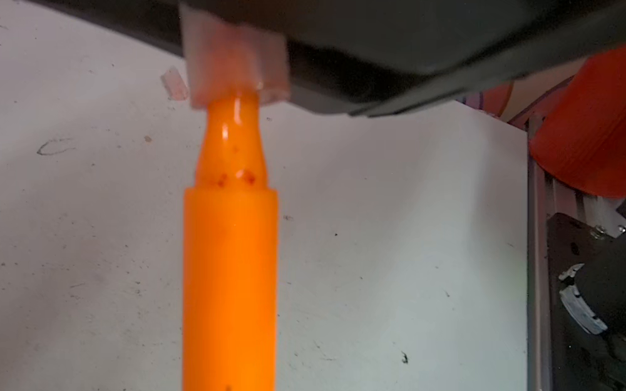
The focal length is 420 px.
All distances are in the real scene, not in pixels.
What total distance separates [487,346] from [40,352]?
0.935 ft

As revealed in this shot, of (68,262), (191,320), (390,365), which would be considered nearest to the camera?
(191,320)

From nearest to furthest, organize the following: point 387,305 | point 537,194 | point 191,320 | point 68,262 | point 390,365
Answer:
point 191,320 → point 68,262 → point 390,365 → point 387,305 → point 537,194

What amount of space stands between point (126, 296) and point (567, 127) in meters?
0.46

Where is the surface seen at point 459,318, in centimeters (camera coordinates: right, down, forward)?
(9.9, 8.2, 32.5)

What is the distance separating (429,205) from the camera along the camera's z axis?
405 millimetres

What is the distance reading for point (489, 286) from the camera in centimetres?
35.9

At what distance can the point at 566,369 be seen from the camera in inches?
12.28

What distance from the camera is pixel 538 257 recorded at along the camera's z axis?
1.327ft

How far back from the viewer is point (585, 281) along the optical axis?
34.8 cm

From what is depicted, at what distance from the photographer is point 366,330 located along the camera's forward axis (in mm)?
289

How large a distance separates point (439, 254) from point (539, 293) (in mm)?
79

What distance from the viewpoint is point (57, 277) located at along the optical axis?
23.1 cm

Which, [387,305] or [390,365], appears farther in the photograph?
[387,305]

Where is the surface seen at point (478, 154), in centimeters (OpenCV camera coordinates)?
(16.6, -3.9, 49.3)

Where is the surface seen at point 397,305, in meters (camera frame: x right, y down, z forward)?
(0.056, 0.072, 0.313)

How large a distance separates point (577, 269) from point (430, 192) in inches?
4.62

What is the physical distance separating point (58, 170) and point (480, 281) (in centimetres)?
33.3

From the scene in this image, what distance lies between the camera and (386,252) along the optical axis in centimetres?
34.5

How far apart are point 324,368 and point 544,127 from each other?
390 millimetres

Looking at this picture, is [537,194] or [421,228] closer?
[421,228]

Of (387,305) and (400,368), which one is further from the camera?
(387,305)

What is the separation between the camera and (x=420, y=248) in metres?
0.36
